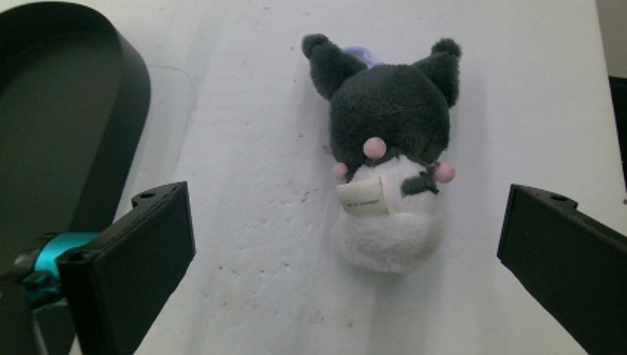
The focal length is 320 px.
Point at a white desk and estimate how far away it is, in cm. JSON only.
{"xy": [253, 244], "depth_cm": 18.9}
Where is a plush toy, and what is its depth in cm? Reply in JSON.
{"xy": [388, 169], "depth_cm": 13.8}
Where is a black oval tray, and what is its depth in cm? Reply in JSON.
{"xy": [65, 133], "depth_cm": 23.0}
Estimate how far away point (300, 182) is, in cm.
19.7
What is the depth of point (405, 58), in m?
0.216
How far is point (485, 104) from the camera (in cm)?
19.8
